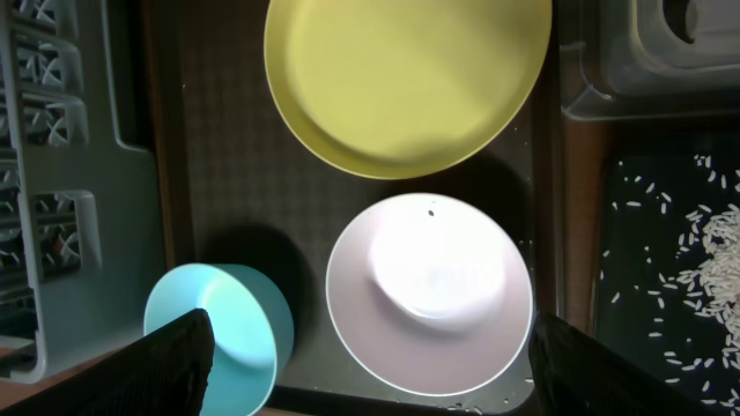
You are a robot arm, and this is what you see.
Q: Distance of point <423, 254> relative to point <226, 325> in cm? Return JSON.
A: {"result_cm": 18.3}
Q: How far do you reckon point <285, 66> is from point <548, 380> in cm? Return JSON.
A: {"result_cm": 25.7}
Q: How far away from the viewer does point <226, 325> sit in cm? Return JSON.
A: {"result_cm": 31.9}
